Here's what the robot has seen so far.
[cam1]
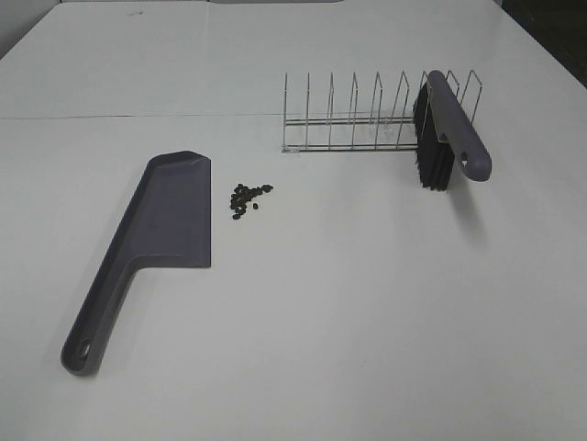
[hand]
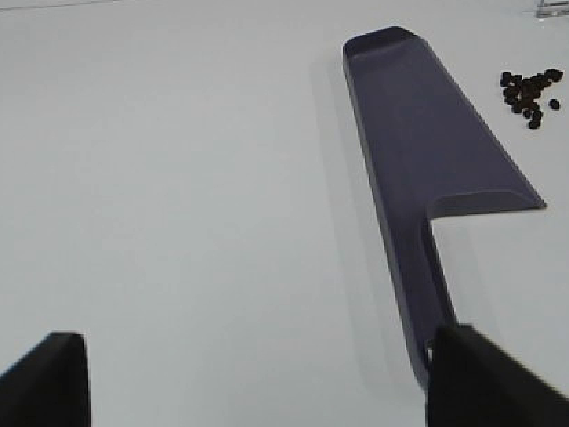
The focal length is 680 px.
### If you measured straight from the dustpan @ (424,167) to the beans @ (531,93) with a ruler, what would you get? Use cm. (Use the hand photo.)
13.2cm.

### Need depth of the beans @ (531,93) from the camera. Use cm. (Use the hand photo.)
57.3cm.

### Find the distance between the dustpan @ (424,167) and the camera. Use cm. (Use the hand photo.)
51.4cm.

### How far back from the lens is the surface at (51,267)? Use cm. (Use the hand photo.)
45.9cm.

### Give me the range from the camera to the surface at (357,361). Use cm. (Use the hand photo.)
41.2cm.

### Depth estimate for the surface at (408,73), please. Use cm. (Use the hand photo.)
58.6cm.

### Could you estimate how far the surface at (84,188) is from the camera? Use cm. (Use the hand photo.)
50.7cm.

